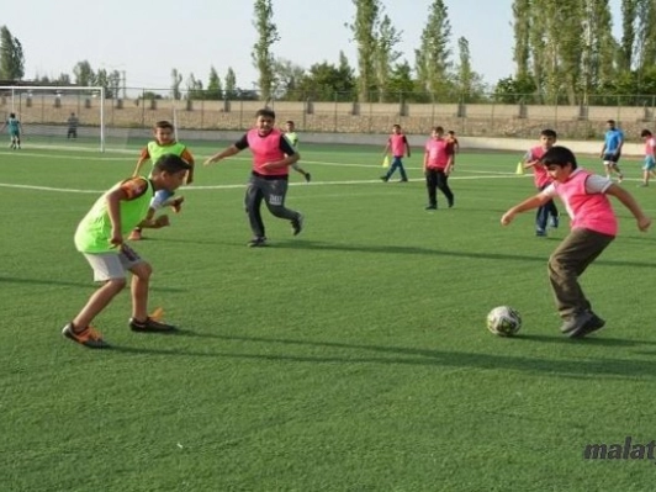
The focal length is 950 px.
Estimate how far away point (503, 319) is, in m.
7.367
